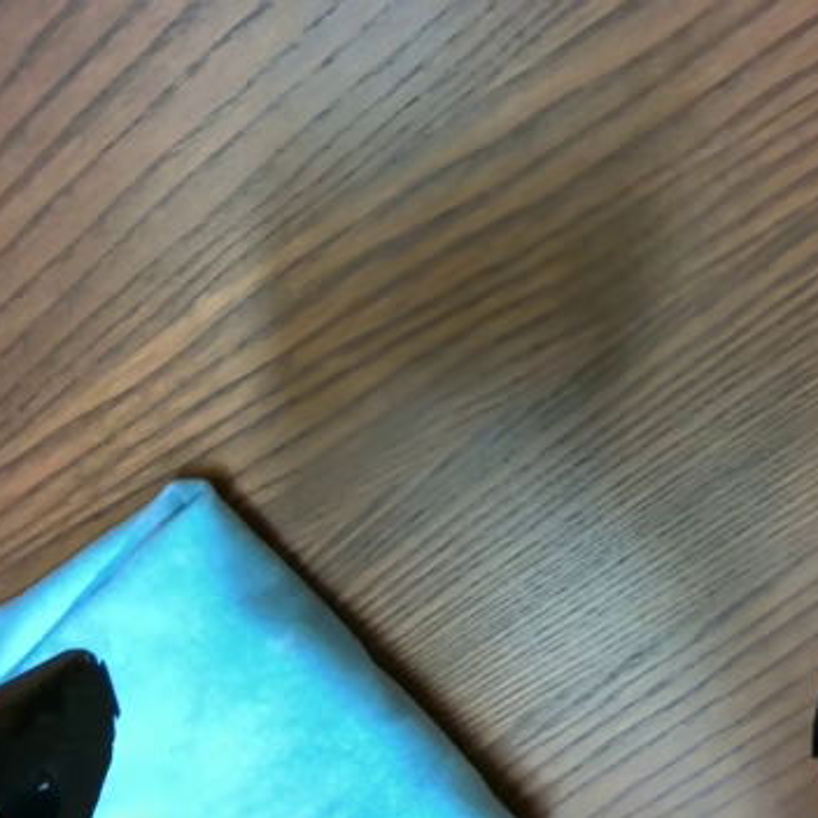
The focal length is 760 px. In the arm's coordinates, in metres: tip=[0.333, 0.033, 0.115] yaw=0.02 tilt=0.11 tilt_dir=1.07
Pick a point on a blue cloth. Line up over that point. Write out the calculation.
Blue cloth: at (276, 744)
Spot straight below the gripper: (443, 395)
Error right in the image ≈ -0.053 m
Error up in the image ≈ -0.110 m
Image right, in the arm's axes = (cos(yaw), sin(yaw)) = (cos(0.02), sin(0.02)) = (1.000, 0.020)
Image up, in the arm's axes = (-sin(yaw), cos(yaw)) = (-0.020, 1.000)
Move = error right × image right + error up × image up = -0.053 × (1.000, 0.020) + (-0.110) × (-0.020, 1.000) = (-0.051, -0.111) m
Target = tip + move = (0.333, 0.033) + (-0.051, -0.111) = (0.282, -0.078) m
Distance to move = √((-0.051)² + (-0.111)²) = 0.122 m
Lined up before moving (within 0.02 m)? 0.122 ≥ 0.02, so no
